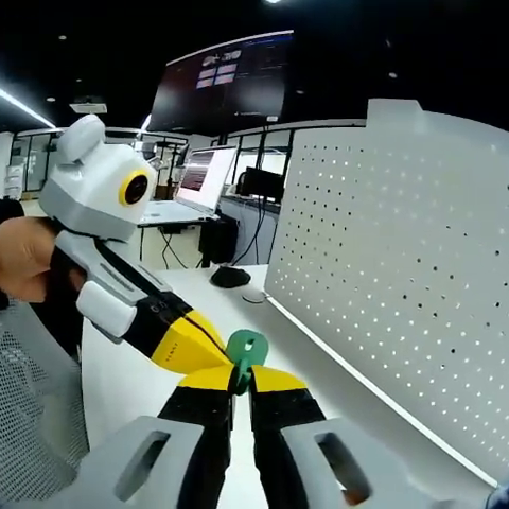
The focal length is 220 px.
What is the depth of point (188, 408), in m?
0.062
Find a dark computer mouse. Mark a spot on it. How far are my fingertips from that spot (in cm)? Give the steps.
Where the fingertips would meet: pixel (256, 351), depth ≈ 12.8 cm
Dark computer mouse: pixel (227, 276), depth ≈ 54.6 cm
Ahead = object depth - fingertip depth = 54.6 - 12.8 = 41.8 cm
Right of the fingertips ≈ -3.7 cm
Down from the fingertips ≈ -1.6 cm
Straight-line distance = √(ahead² + right² + down²) = √(41.8² + (-3.7)² + (-1.6)²) = 42.0 cm
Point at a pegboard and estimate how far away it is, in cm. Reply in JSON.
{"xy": [410, 259], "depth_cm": 22.4}
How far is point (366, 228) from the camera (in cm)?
28.5
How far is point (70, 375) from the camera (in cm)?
18.8
